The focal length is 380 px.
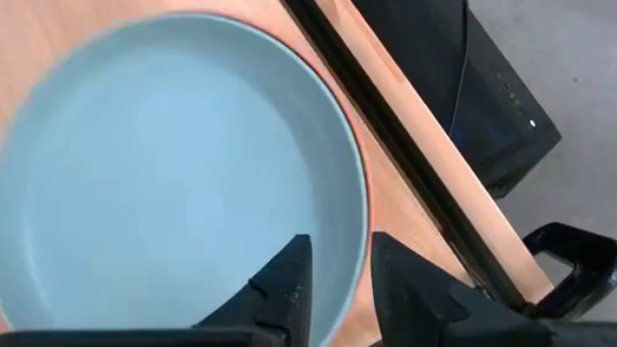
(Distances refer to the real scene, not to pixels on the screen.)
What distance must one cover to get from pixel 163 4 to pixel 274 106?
0.093 metres

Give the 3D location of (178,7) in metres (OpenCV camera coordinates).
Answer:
(-0.070, -0.089, 0.206)

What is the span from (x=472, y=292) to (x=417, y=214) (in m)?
0.107

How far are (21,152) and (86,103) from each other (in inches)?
1.55

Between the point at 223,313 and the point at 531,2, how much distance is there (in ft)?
4.396

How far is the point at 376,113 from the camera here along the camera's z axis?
0.321m

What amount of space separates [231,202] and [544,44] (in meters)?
1.224

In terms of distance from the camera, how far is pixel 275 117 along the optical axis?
0.178 meters

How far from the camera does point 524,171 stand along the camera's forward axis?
25.38 inches

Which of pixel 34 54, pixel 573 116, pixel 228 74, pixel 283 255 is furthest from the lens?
pixel 573 116

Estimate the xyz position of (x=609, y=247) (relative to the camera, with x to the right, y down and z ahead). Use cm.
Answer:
(21.1, 5.2, 26.6)

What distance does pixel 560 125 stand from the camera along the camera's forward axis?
1.087 metres

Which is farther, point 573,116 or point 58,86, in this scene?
point 573,116

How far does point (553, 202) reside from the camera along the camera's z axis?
1085 millimetres

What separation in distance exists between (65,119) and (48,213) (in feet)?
0.157

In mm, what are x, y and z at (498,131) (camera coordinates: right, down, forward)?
(313, -69, 633)

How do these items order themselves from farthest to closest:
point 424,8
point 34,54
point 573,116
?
point 573,116 → point 424,8 → point 34,54

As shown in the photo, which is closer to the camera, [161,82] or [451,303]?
[451,303]

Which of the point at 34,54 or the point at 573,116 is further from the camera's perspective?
the point at 573,116

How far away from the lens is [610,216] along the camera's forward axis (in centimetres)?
105.4

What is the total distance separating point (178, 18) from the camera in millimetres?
180

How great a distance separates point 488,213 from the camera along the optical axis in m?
0.300

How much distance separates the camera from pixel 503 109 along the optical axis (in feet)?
2.081
